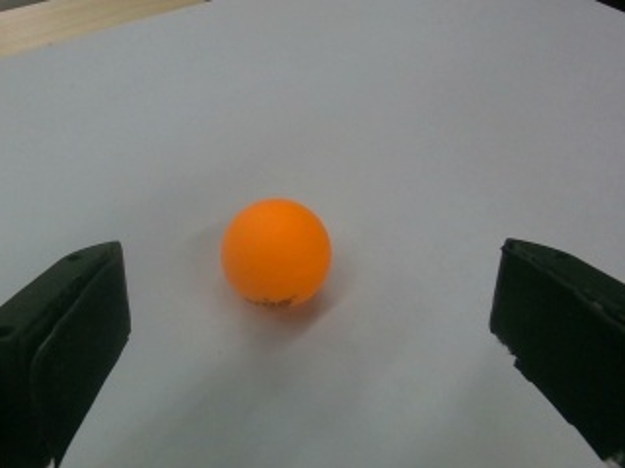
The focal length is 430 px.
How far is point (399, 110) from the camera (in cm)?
24.8
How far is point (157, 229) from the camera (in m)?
0.185
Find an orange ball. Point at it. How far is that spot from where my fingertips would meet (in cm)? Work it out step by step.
Where the fingertips would meet: pixel (304, 261), depth ≈ 11.4 cm
Orange ball: pixel (274, 242), depth ≈ 14.1 cm
Forward = object depth - fingertip depth = 14.1 - 11.4 = 2.7 cm
Right of the fingertips ≈ -0.7 cm
Down from the fingertips ≈ -0.5 cm
Straight-line distance = √(forward² + right² + down²) = √(2.7² + (-0.7)² + (-0.5)²) = 2.8 cm
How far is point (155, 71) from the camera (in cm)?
25.4
